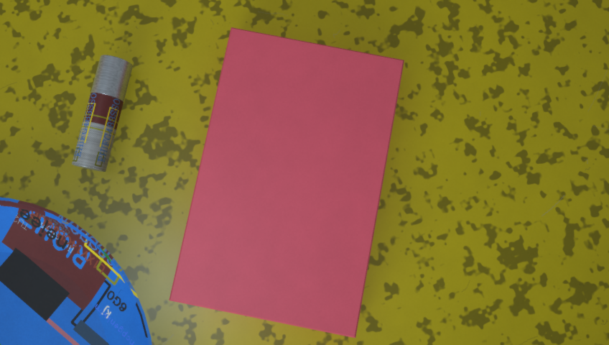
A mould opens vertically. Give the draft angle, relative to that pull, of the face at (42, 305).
90°

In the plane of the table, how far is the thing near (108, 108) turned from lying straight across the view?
79°

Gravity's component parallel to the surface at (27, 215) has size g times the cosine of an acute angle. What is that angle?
54°

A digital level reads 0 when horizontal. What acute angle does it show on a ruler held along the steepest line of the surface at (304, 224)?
0°

